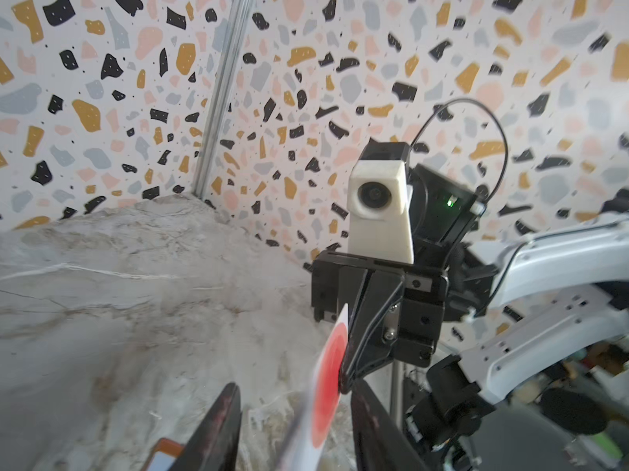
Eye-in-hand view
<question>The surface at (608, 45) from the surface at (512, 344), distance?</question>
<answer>Estimated: 56.8 centimeters.</answer>
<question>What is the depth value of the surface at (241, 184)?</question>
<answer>Around 81.7 centimeters.</answer>
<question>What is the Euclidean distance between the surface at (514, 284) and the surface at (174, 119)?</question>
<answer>74.3 centimeters or so.</answer>
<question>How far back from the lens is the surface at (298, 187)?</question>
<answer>I'd say 77.3 centimeters.</answer>
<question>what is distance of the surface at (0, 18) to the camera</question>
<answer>33.2 centimeters or so.</answer>
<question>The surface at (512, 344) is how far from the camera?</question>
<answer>Estimated at 39.8 centimeters.</answer>
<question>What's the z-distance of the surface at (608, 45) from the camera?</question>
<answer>It's roughly 55.7 centimeters from the lens.</answer>
